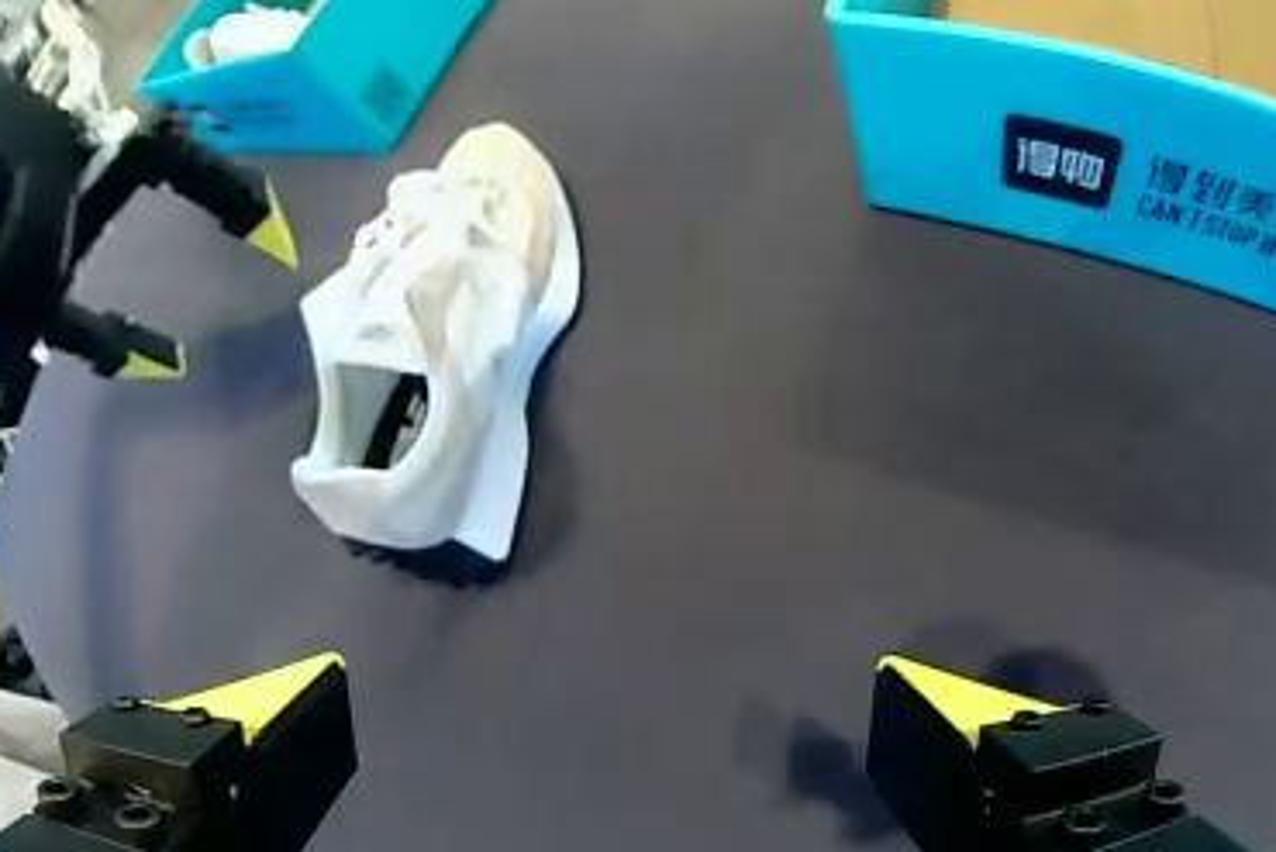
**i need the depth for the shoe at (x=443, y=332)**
Approximately 14.2 inches.

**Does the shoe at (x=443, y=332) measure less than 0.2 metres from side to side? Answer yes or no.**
Yes.

